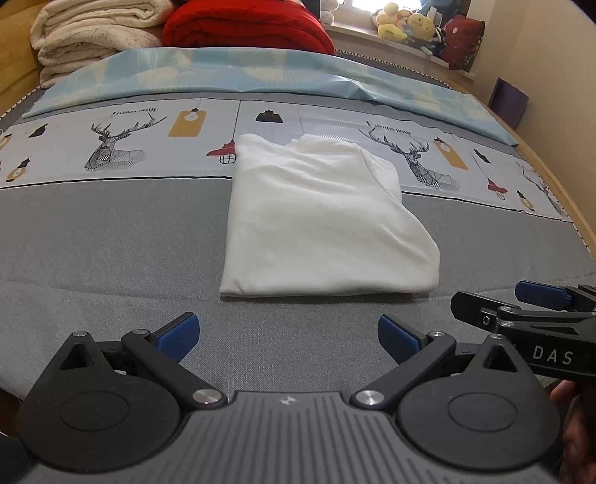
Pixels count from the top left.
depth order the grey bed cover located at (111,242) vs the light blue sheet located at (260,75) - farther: The light blue sheet.
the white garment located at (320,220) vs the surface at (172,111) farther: The surface at (172,111).
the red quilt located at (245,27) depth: 64.7 centimeters.
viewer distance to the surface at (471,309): 14.9 centimeters.
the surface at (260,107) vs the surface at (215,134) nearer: The surface at (215,134).
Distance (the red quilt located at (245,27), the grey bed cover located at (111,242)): 76.8 centimeters.
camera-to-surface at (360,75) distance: 77.6 centimeters.
